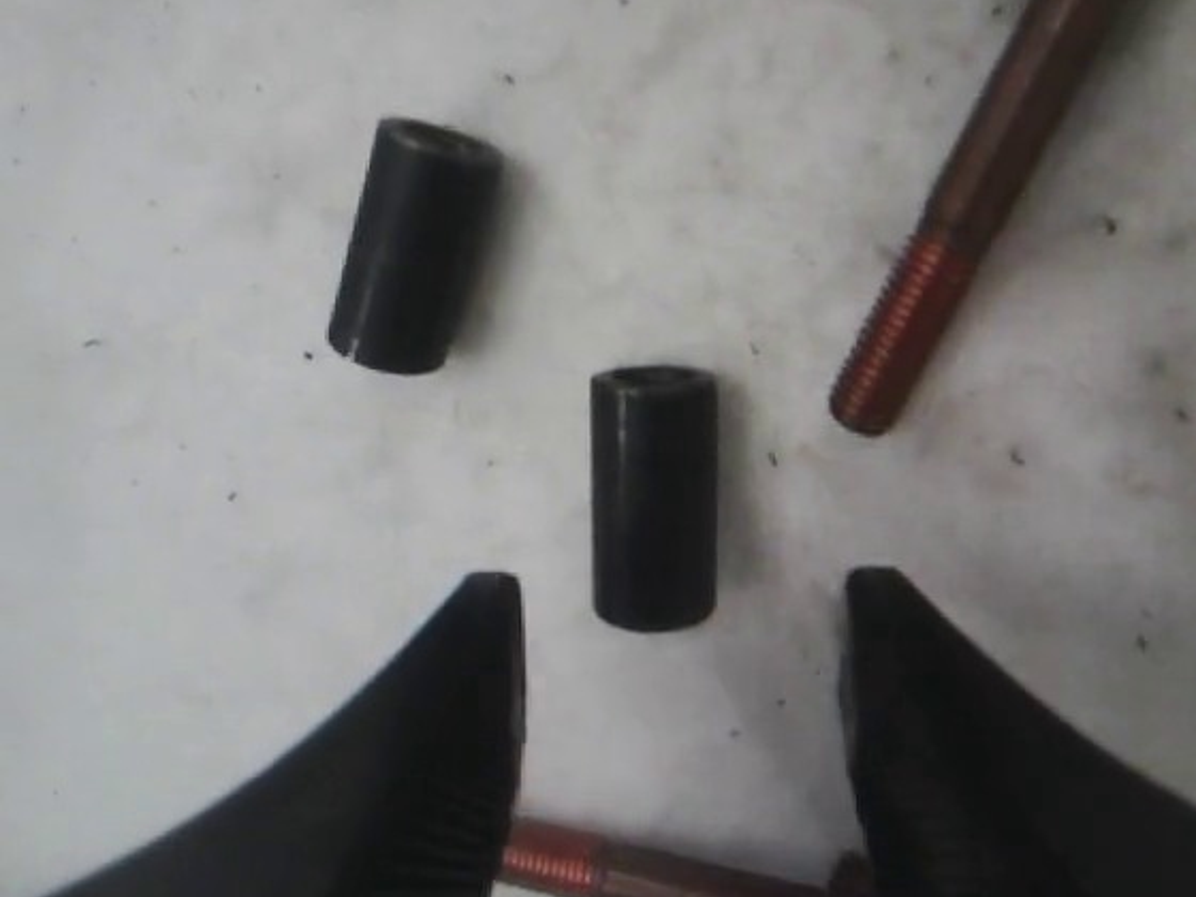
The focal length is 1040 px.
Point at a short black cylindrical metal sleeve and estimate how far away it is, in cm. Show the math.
Position in the image: (652, 411)
Endpoints: (592, 498), (716, 498)
Apparent span = 716 - 592 = 124 px
Actual span ≈ 1.7 cm
Depth = focal length · actual span / apparent span = 1040 · 1.7 / 124 = 14.3 cm
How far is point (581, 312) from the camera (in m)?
0.154
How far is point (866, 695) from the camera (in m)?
0.107
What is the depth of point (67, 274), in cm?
18.7
